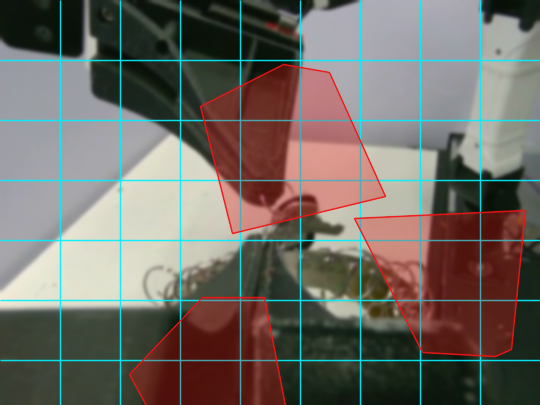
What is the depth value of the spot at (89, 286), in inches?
about 24.9 inches
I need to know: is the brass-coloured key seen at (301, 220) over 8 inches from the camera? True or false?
false
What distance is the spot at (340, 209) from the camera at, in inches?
about 27.0 inches
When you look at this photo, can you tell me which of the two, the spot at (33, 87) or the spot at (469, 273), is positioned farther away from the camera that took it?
the spot at (33, 87)
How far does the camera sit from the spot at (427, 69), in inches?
about 29.1 inches
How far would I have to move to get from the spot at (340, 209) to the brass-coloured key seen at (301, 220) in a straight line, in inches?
about 23.1 inches
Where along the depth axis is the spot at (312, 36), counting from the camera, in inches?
about 30.8 inches
